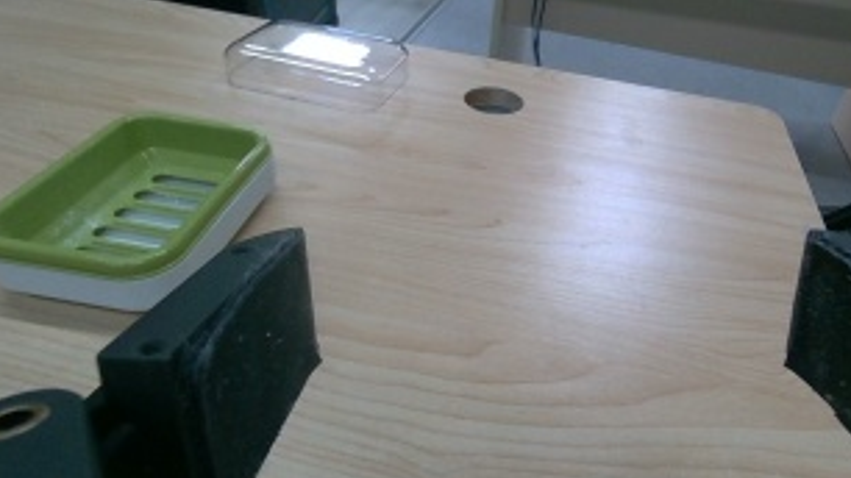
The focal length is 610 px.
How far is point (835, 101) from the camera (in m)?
2.08
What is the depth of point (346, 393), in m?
0.26
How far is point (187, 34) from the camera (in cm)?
54.2
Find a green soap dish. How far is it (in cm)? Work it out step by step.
Pixel: (109, 229)
Endpoints: (21, 290), (252, 131)
Apparent size = √((252 - 21)² + (290 - 131)²) = 280 px
True size ≈ 13.7 cm
Depth = focal length × true size / apparent size = 610 × 13.7 / 280 = 29.8 cm
